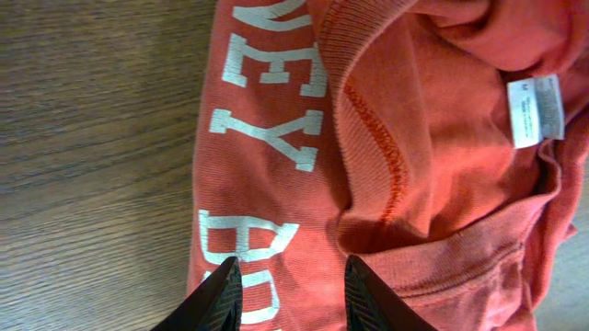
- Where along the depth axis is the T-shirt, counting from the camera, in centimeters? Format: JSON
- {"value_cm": 10.9}
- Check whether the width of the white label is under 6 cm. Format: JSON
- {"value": true}
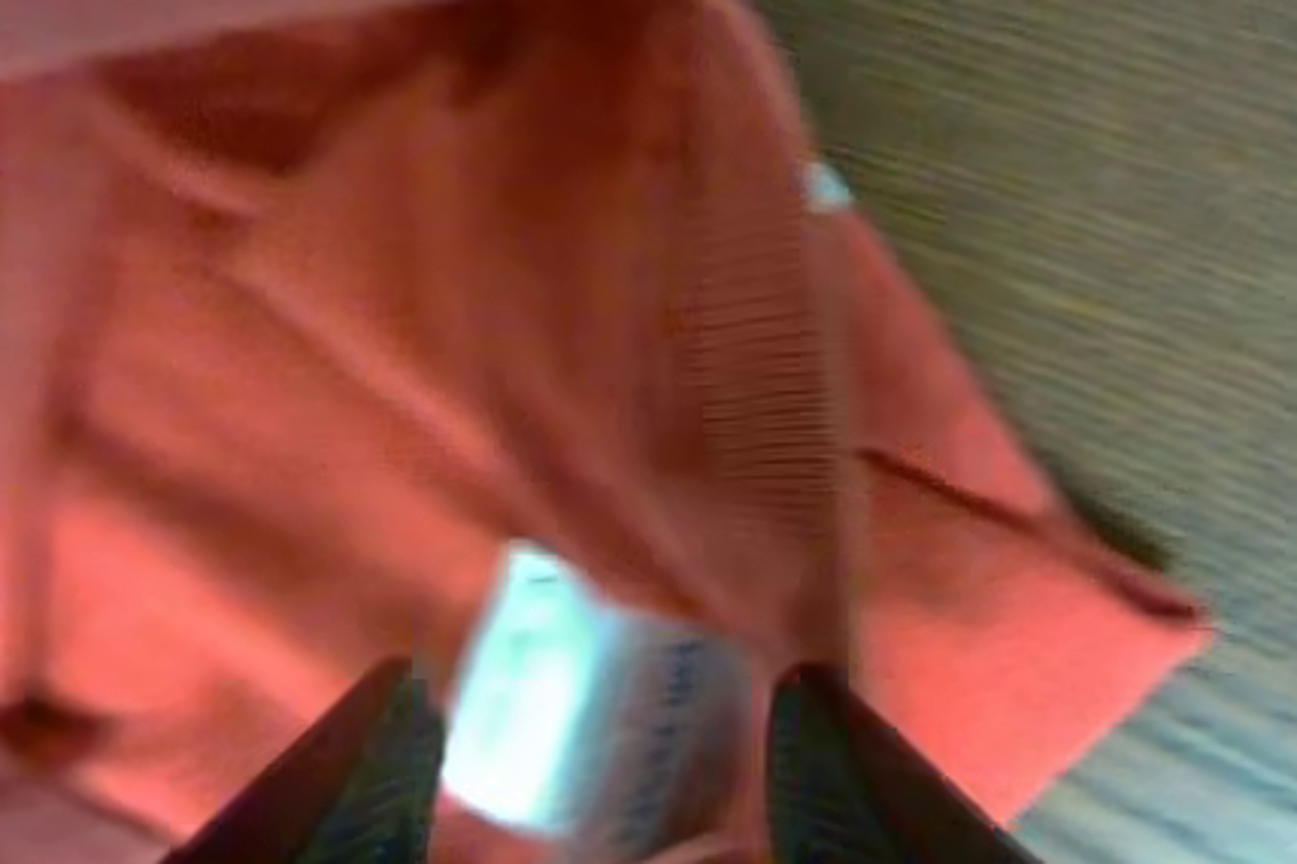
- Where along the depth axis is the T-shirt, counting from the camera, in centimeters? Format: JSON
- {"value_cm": 13.0}
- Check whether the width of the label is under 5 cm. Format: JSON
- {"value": true}
